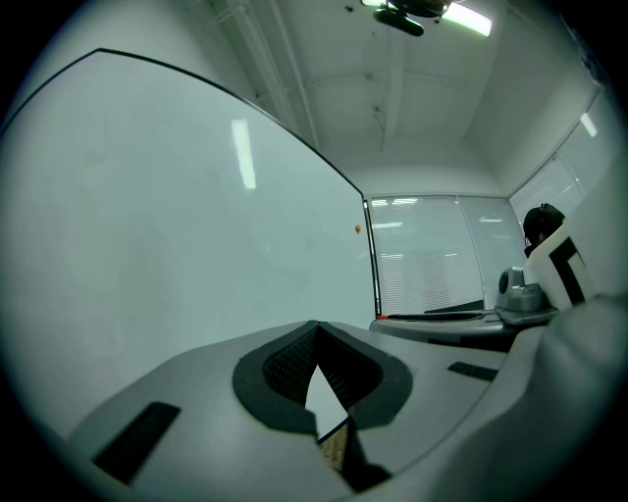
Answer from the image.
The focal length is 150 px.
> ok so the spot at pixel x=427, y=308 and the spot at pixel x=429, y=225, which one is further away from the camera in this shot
spot at pixel x=429, y=225
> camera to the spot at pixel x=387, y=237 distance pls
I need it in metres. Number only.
1.64
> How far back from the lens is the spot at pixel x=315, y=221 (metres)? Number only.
0.39
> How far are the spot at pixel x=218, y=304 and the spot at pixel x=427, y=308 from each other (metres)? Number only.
1.86
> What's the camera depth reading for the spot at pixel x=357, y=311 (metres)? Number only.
0.43
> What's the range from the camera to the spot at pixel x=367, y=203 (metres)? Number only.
1.80
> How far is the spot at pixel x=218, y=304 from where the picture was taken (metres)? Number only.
0.18
